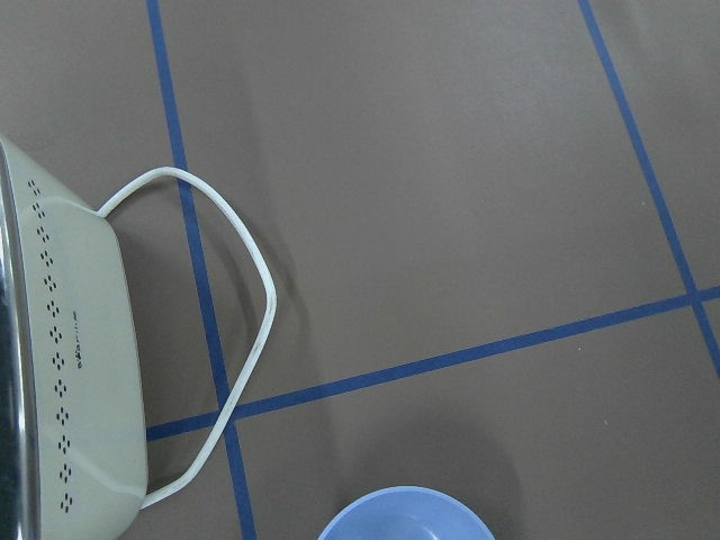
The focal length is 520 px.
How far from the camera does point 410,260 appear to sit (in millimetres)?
436

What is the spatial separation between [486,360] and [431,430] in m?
0.072

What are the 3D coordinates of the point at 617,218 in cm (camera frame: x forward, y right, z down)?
(45.9, 22.6, -4.7)

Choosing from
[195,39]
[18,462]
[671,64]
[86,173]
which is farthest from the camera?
[671,64]

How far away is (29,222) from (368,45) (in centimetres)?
32.9

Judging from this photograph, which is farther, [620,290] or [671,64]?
[671,64]

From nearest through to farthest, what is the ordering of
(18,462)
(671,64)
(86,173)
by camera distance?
(18,462) < (86,173) < (671,64)

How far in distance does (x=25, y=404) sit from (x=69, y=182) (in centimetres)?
25.8

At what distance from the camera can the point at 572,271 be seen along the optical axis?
44.6 cm

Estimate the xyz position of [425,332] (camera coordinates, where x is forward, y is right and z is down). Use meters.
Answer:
(0.425, 0.054, 0.049)

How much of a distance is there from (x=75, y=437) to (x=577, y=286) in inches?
15.02

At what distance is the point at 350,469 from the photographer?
39.9cm

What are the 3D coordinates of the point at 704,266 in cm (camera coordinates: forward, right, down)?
(45.6, 30.2, -0.5)

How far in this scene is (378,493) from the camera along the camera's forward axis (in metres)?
0.350

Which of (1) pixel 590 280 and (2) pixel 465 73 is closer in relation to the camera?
(1) pixel 590 280

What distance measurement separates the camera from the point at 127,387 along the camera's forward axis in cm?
35.1

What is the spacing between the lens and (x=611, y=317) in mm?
440

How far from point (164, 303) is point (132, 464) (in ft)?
0.411

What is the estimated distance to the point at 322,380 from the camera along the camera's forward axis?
41.1cm

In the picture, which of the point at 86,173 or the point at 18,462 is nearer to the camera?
the point at 18,462

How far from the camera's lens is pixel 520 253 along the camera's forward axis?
17.53 inches

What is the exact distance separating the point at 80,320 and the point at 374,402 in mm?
218

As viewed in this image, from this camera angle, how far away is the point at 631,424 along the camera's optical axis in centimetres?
42.3
